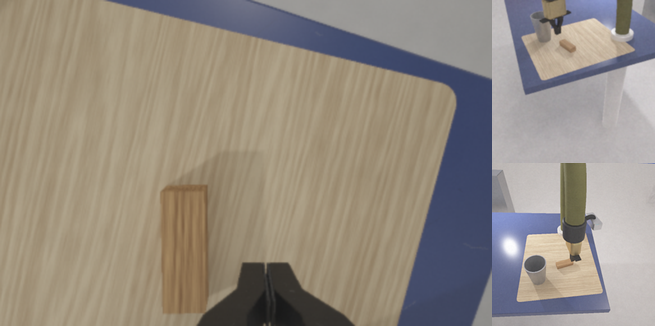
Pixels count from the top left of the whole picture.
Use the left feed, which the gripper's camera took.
The left/right displacement of the block near (185,249) relative to the tool tip is 0.04 metres to the left.
Ignoring sideways offset, the block near (185,249) is ahead of the fingertips along the gripper's pointing direction by 0.06 metres.
